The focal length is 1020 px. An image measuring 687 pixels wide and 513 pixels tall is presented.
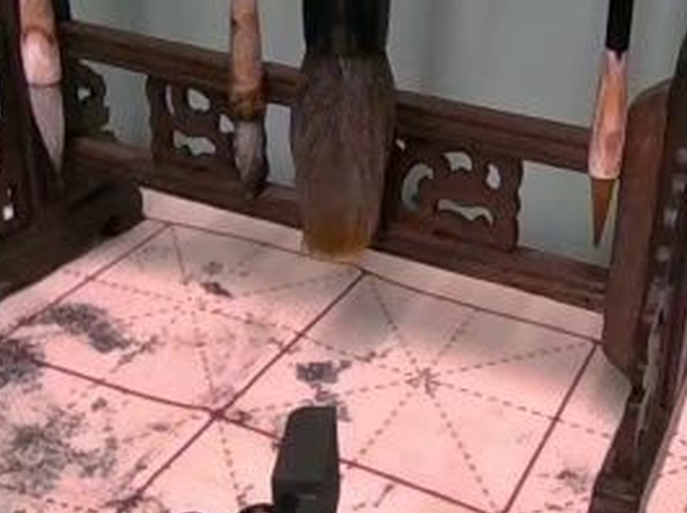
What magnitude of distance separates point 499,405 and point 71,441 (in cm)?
14.0

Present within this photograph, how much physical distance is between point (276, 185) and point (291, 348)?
61mm

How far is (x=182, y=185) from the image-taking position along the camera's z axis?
384mm

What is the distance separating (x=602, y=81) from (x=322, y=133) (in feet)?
0.28

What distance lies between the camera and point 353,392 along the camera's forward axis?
1.202 feet

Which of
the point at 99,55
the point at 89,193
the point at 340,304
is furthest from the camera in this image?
the point at 89,193

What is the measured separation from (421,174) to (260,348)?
0.10 meters

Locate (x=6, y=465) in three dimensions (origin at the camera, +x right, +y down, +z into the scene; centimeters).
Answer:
(-10.2, 6.3, 34.5)

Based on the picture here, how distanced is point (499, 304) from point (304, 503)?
0.27 m

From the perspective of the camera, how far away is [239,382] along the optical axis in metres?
0.37

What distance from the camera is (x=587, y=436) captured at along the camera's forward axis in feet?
1.12

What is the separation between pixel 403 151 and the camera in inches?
12.90

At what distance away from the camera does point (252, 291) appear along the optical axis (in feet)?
1.39

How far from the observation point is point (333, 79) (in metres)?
0.30

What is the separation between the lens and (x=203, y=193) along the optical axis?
1.251ft

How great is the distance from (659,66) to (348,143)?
0.497 ft

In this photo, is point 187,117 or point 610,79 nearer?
point 610,79

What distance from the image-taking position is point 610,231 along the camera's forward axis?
0.35m

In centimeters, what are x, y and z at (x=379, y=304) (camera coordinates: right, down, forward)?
(1.5, 1.8, 41.1)

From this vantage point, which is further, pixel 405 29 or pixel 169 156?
pixel 405 29

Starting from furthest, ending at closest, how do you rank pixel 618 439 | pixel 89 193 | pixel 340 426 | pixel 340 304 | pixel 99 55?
1. pixel 89 193
2. pixel 340 304
3. pixel 99 55
4. pixel 340 426
5. pixel 618 439

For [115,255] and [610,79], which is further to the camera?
[115,255]

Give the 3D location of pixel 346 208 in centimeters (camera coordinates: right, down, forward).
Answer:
(0.1, -1.5, 31.9)
